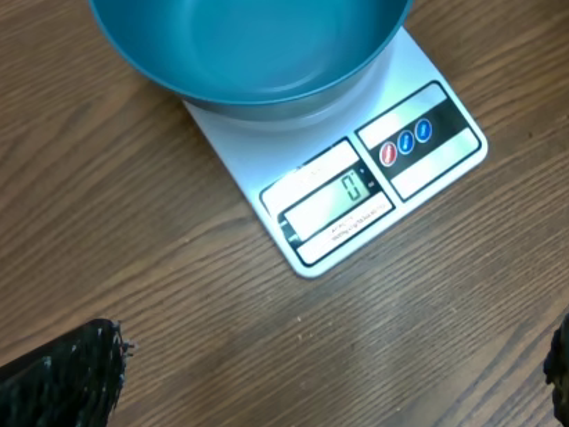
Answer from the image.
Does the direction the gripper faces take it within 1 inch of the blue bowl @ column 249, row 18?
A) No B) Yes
A)
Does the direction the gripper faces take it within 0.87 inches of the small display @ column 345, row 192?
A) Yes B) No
B)
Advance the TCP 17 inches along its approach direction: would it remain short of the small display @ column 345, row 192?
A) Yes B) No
B)
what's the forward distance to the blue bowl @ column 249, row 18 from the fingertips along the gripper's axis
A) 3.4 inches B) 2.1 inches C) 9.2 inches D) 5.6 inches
C)
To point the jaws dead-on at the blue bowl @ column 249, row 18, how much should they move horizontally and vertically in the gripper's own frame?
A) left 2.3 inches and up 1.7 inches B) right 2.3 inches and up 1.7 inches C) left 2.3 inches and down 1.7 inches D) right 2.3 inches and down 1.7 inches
A)
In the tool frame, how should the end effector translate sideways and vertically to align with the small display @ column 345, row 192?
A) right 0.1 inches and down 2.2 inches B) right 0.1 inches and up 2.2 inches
A)
